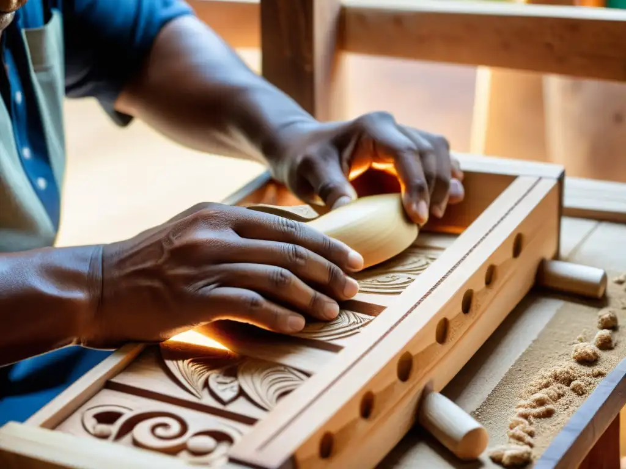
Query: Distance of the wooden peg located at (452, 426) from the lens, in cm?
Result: About 75.7 cm from the camera.
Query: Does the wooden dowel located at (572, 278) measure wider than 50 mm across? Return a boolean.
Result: False
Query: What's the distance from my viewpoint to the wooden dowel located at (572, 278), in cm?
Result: Somewhere near 95.3 cm.
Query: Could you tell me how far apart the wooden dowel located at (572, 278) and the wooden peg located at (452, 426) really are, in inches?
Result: 9.7 in or so.
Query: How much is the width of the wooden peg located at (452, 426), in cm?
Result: I'd estimate 2.5 cm.
